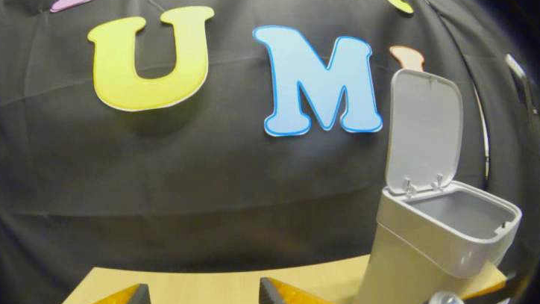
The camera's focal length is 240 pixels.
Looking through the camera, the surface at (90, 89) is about 45.6 cm away.
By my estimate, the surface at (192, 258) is 53.5 cm from the camera.
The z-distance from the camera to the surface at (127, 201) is 49.1 cm.
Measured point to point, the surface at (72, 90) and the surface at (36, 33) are 34.1 cm apart.
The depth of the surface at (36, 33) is 39.2 cm.
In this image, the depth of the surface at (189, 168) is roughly 52.3 cm.
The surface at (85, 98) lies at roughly 45.4 cm from the camera.
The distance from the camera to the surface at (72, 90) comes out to 44.3 cm.
